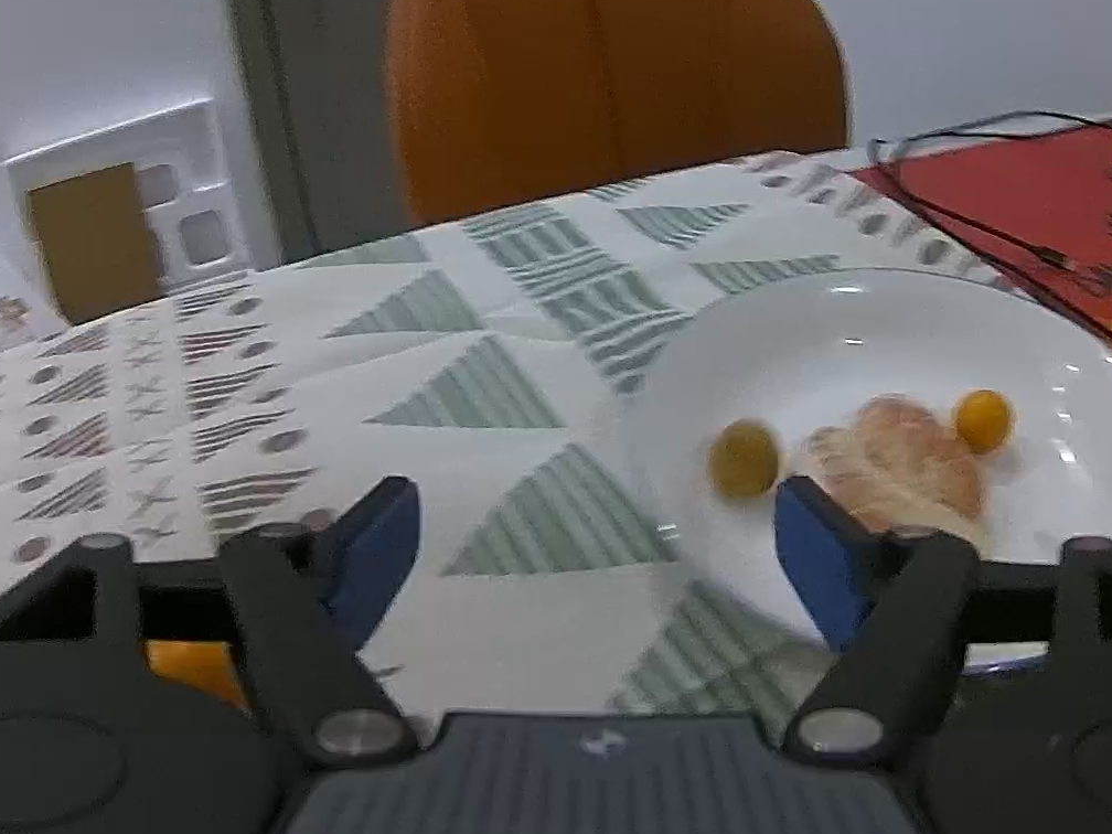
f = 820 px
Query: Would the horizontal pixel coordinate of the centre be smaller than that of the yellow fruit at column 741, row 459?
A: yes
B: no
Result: A
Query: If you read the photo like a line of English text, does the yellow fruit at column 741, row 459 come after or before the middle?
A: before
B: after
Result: B
